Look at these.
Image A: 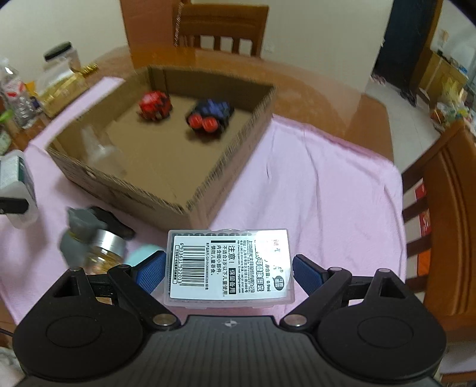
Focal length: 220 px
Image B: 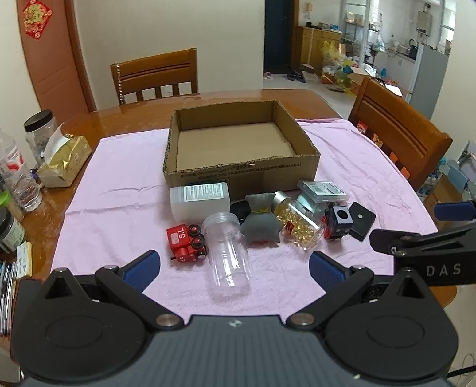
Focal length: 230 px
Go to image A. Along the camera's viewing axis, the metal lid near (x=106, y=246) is 0.197 m out.
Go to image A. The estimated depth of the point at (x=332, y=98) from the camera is 0.412 m.
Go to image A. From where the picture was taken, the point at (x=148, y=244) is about 0.223 m away.
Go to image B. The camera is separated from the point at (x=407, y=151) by 0.493 m.
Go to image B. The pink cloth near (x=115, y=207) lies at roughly 0.377 m from the camera.
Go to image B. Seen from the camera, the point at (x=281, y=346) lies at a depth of 0.048 m.
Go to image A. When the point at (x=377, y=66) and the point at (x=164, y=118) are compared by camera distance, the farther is the point at (x=377, y=66).
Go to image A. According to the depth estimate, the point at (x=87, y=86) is 0.437 m from the camera.
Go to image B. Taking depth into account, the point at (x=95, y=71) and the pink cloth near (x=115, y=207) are 2.176 m apart.
